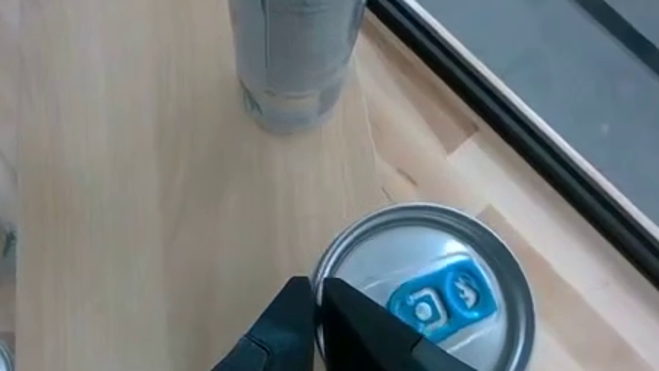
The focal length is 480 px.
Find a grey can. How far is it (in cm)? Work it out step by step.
Position in the image: (418, 255)
Opposite edges: (342, 234), (535, 322)
Apparent size = sqrt((535 - 342)^2 + (322 - 234)^2) = 212 px
Physical size ≈ 5.1 cm
Distance from the camera = focal length * physical size / apparent size = 480 * 5.1 / 212 = 11.5 cm
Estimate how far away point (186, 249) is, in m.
0.248
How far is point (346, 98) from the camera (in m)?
0.270
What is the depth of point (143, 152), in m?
0.261
